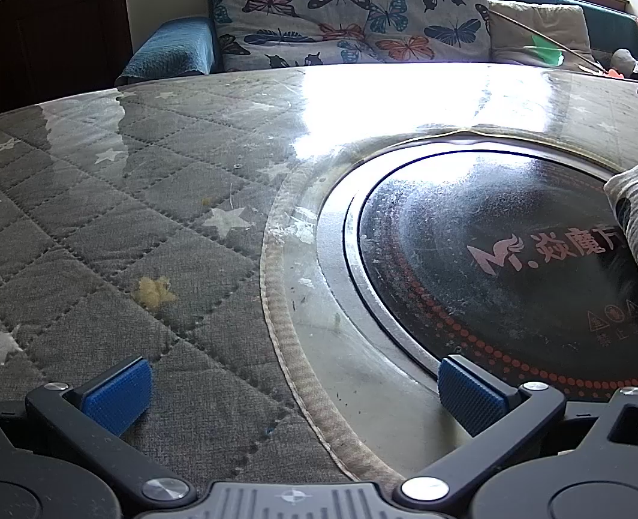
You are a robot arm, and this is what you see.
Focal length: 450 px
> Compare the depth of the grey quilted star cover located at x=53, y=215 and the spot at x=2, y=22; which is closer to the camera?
The grey quilted star cover located at x=53, y=215.
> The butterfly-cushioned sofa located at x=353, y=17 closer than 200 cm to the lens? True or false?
True.
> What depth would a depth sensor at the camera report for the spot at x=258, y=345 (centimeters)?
16.9 cm.
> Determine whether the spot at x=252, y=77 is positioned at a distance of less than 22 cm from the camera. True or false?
False.
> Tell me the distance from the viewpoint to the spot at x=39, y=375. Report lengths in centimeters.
15.0 cm.
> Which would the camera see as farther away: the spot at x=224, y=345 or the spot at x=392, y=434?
The spot at x=224, y=345.
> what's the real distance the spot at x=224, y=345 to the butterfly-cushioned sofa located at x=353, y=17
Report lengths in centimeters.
165.1 cm.
